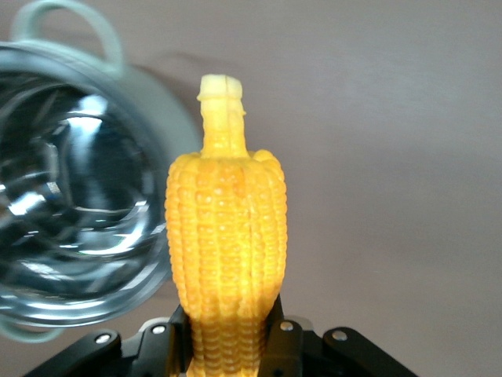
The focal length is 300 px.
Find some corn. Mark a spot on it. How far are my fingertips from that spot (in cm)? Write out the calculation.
Where the fingertips would meet: at (232, 300), depth ~ 16.4 cm
Corn: at (225, 194), depth ~ 10.4 cm
Forward = object depth - fingertip depth = 10.4 - 16.4 = -6.0 cm
Right of the fingertips ~ 0.1 cm
Down from the fingertips ~ -5.8 cm
Total distance = sqrt(forward**2 + right**2 + down**2) = sqrt((-6.0)**2 + 0.1**2 + (-5.8)**2) = 8.3 cm
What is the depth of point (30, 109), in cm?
30.0
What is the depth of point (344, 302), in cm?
43.0
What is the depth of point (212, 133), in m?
0.12
